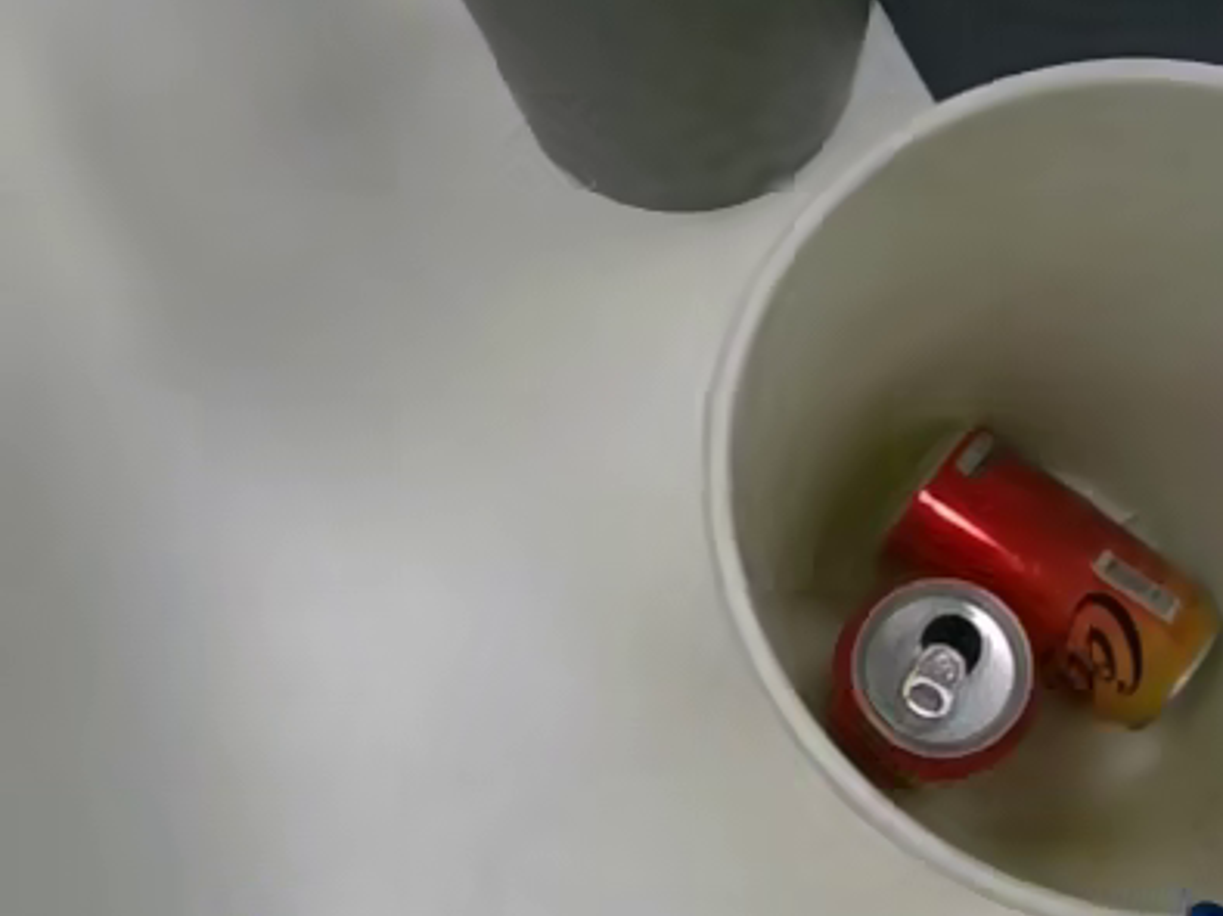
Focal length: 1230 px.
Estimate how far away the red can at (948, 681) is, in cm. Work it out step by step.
Real size ≈ 6.0 cm
Opposite edges: (833, 681), (1035, 681)
Size in pixels = 1035 − 833 = 202 px
Distance from the camera = focal length × real size ÷ size in pixels = 1230 × 6.0 ÷ 202 = 36.5 cm
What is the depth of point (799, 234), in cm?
29.2
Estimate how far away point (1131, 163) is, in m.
0.32
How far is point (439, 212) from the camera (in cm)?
57.3
